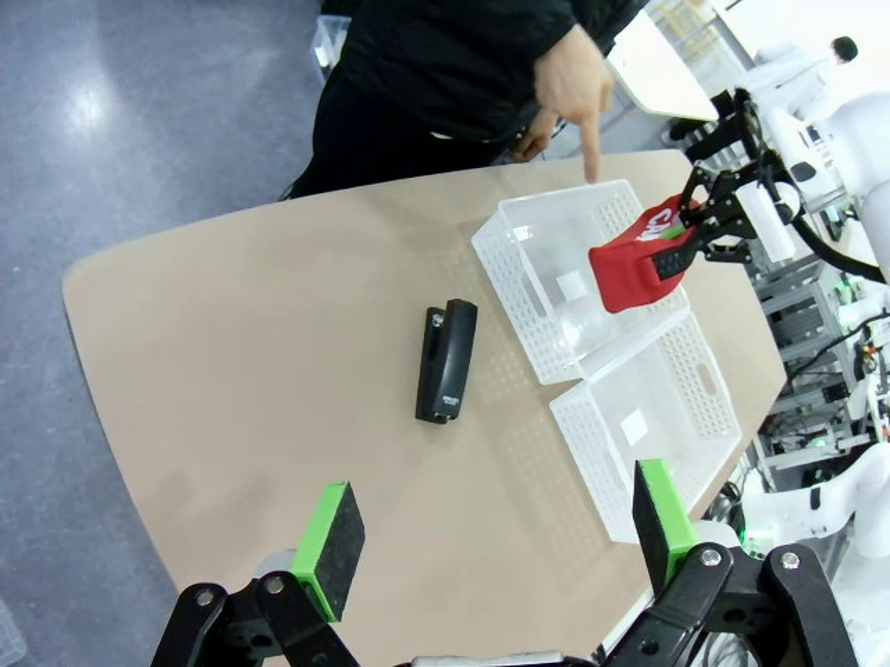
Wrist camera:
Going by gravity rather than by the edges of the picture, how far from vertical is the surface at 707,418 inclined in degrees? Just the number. 7
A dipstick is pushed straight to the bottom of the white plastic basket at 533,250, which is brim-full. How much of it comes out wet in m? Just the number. 0.071
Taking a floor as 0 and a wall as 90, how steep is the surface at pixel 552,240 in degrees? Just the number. 1
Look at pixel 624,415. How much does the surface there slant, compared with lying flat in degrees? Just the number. 1
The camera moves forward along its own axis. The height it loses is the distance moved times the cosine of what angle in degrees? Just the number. 37
